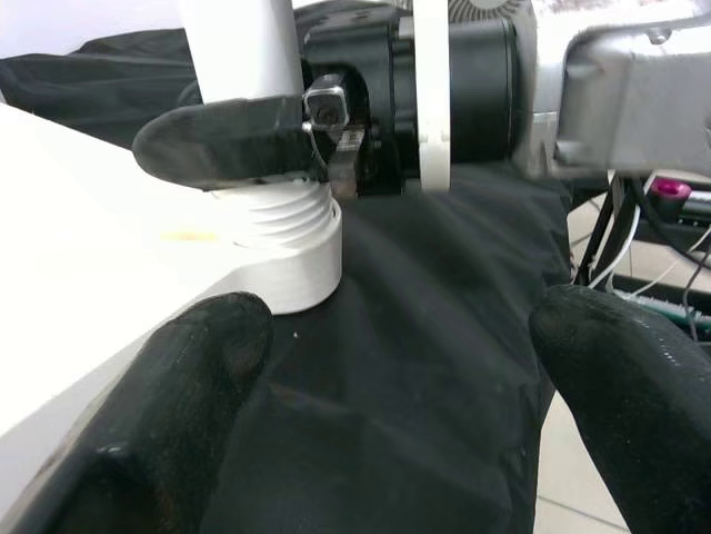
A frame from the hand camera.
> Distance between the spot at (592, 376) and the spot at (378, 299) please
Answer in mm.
150 mm
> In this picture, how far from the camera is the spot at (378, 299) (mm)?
224 mm
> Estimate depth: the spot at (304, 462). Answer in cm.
16.3 cm
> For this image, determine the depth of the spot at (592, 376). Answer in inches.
3.1 in
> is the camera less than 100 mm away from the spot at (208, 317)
yes
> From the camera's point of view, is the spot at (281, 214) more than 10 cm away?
yes
